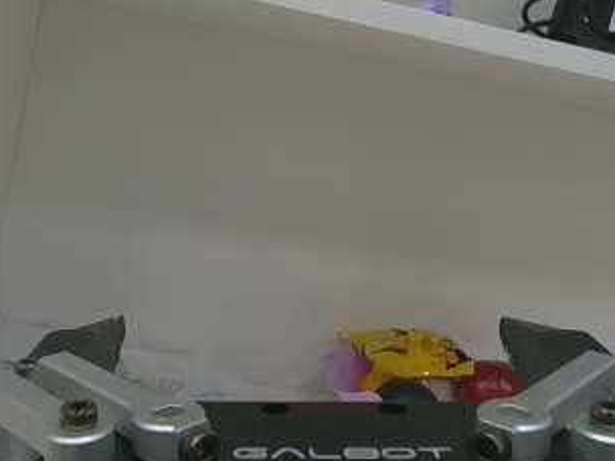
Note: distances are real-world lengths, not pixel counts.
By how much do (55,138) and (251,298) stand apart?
239 millimetres

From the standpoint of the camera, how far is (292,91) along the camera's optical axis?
0.74m

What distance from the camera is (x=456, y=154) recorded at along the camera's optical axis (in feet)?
2.58

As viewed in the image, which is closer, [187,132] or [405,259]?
[187,132]

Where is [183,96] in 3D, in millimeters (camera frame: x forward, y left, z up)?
(725, 116, 126)

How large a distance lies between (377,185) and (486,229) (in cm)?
12.4

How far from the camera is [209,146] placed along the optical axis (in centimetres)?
73.9

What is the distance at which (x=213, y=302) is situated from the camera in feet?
2.52

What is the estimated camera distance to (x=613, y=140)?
81.7 centimetres

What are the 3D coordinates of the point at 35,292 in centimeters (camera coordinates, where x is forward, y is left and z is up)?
(73.4, 25.3, -5.6)

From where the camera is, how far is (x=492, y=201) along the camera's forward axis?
2.638 ft

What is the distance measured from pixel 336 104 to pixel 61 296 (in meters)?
0.32

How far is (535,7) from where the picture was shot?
770mm

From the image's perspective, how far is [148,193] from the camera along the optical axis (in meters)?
0.74

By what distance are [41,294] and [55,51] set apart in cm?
22.5

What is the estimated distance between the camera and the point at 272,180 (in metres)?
0.76

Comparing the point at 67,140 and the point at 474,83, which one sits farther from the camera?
the point at 474,83

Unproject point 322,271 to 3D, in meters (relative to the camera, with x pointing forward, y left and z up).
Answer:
(0.783, -0.014, -0.039)

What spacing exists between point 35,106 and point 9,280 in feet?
0.53

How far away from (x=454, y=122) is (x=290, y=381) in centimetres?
30.1
